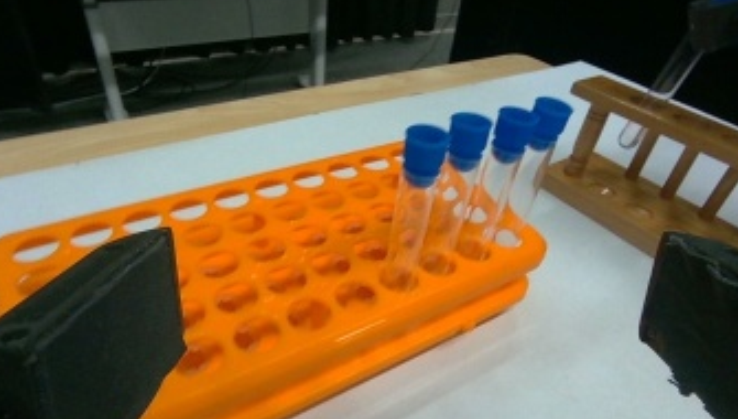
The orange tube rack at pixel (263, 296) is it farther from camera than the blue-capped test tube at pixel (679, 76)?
No
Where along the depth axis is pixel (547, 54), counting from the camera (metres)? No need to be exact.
Around 1.31 m.
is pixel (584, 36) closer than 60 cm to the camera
No
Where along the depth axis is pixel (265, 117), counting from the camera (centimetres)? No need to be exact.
I'd estimate 48 cm.
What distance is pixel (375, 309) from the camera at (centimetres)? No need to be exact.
Roughly 20 cm from the viewpoint.
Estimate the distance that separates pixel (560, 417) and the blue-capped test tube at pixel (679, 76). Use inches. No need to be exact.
The distance is about 9 in.
